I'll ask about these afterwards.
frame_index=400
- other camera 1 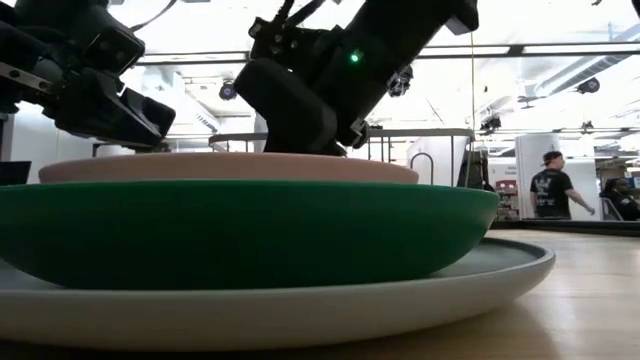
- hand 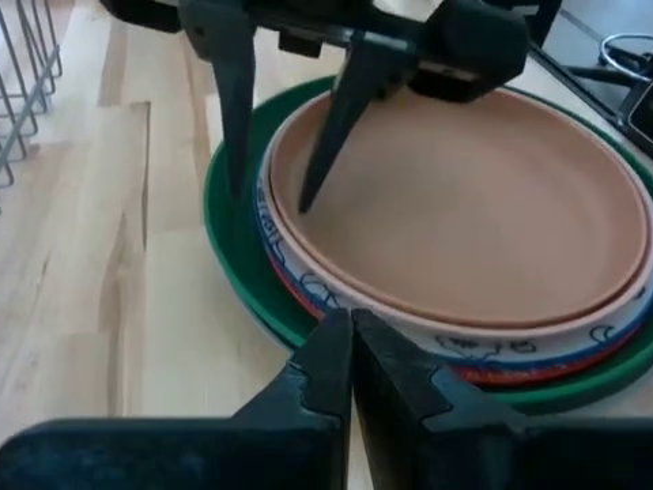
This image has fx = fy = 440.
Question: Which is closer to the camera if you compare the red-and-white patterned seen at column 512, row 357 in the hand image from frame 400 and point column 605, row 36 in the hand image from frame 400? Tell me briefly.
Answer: Closer: the red-and-white patterned seen at column 512, row 357 in the hand image from frame 400

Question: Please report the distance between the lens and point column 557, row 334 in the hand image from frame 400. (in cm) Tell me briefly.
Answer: I'd estimate 17.1 cm.

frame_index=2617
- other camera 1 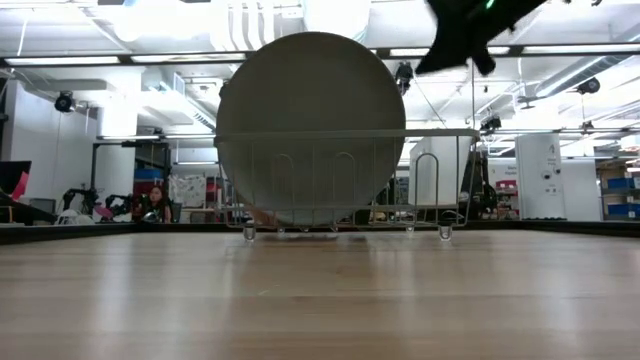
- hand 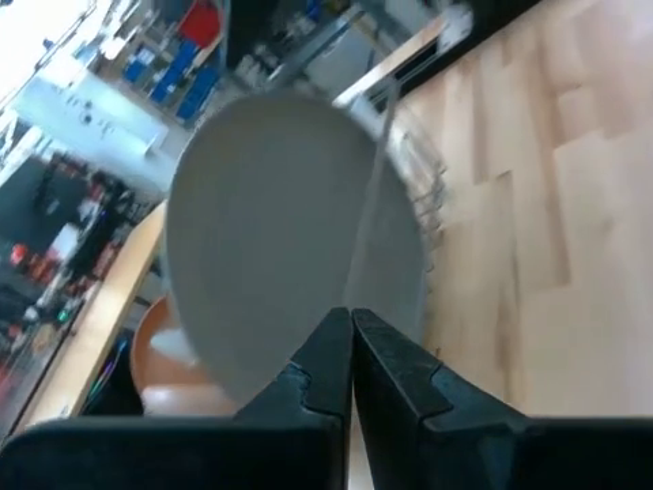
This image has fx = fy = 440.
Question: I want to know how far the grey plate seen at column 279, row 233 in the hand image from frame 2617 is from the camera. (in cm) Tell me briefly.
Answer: Maybe 34.1 cm.

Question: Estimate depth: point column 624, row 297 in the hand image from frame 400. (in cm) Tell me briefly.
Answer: Around 18.6 cm.

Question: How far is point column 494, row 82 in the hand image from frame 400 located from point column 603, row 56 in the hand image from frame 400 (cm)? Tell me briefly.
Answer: The distance is about 238.0 cm.

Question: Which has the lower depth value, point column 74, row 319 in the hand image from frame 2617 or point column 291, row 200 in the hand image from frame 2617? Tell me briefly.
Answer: It looks like point column 291, row 200 in the hand image from frame 2617 is nearer.

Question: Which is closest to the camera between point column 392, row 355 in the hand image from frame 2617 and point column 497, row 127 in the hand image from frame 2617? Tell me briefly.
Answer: That's point column 392, row 355 in the hand image from frame 2617.

